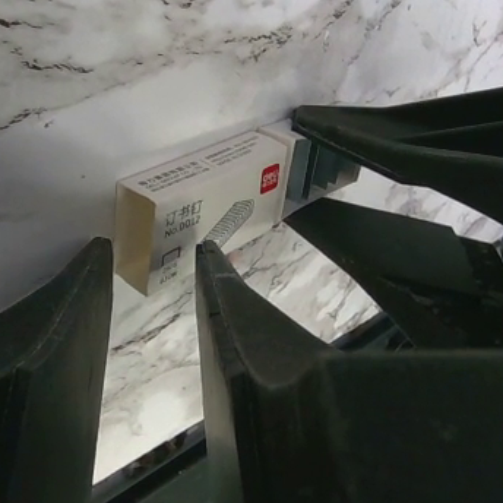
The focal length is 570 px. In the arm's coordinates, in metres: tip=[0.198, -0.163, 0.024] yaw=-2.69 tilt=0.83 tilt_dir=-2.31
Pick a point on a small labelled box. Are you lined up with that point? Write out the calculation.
Small labelled box: pixel (221, 193)
Spot straight below the gripper: (153, 251)
Gap right in the picture ≈ 0.022 m
Gap up in the picture ≈ 0.009 m
Picture right, in the arm's axes = (cos(yaw), sin(yaw)) = (cos(-2.69), sin(-2.69)) = (-0.900, -0.436)
Picture up, in the arm's axes = (-sin(yaw), cos(yaw)) = (0.436, -0.900)
Move = gap right · picture right + gap up · picture up = 0.022 · (-0.900, -0.436) + 0.009 · (0.436, -0.900) = (-0.016, -0.018) m
Target = tip + move = (0.198, -0.163) + (-0.016, -0.018) = (0.182, -0.181) m
Distance to move = √((-0.016)² + (-0.018)²) = 0.024 m
Lined up (within 0.02 m)? 0.024 ≥ 0.02, so no
